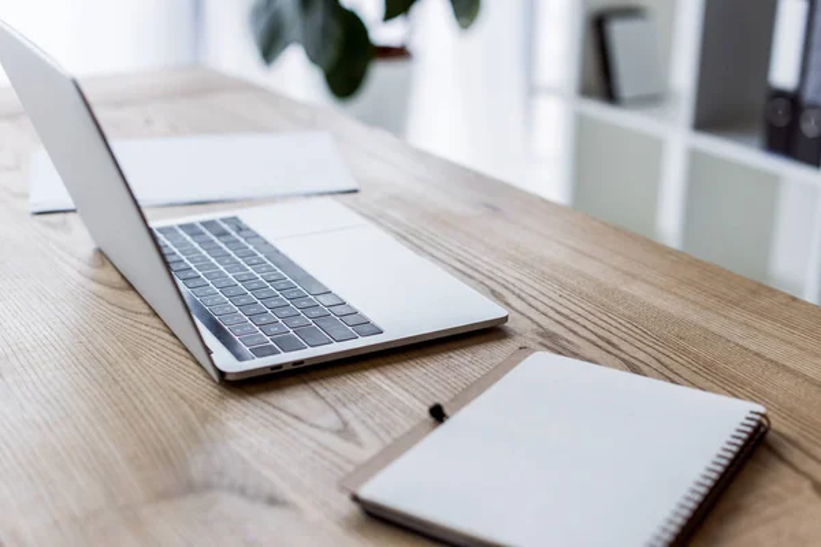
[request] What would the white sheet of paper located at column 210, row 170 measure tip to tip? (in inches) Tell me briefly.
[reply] Looks like 11.5 in.
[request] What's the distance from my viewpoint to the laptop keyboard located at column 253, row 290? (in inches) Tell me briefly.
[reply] Roughly 45.5 in.
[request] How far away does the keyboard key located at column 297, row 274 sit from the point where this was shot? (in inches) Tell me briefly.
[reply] Depth: 46.5 in.
